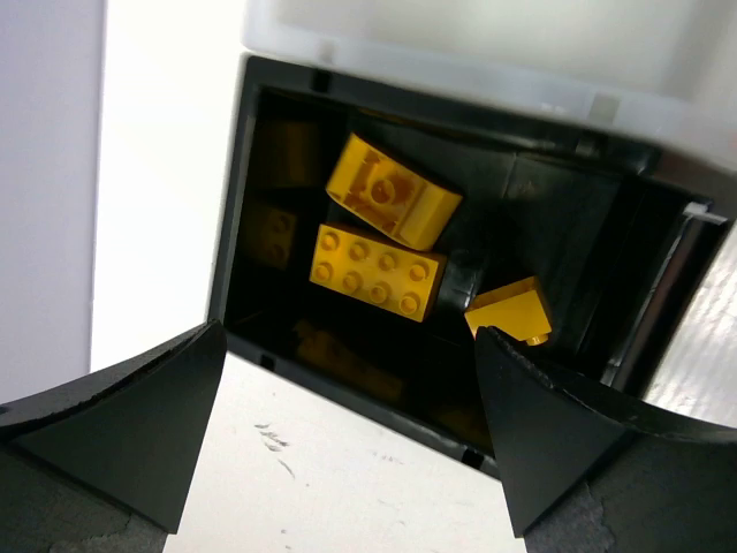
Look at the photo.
Before I do anything, I need to know how wide the yellow brick near (389, 277) is.
Answer: 0.031 metres
Roughly how long would you say the yellow brick near (389, 277) is?
Answer: 0.065 metres
